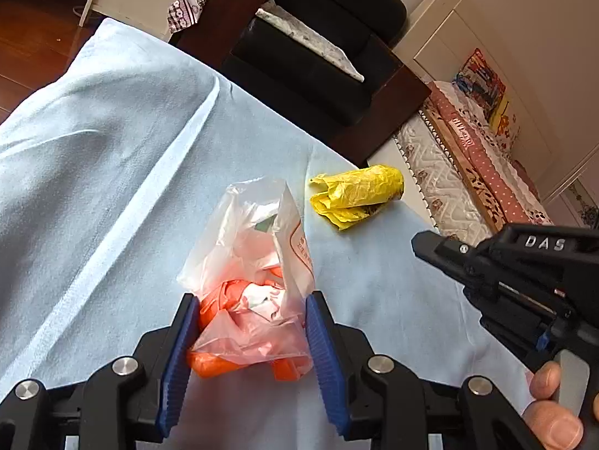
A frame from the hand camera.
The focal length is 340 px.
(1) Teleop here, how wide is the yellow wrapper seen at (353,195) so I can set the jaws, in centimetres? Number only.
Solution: 3.7
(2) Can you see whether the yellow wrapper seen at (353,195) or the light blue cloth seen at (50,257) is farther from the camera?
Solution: yellow wrapper
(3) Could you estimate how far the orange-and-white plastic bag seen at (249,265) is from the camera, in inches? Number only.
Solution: 4.5
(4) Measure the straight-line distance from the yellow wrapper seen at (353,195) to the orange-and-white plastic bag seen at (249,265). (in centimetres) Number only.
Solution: 14.1
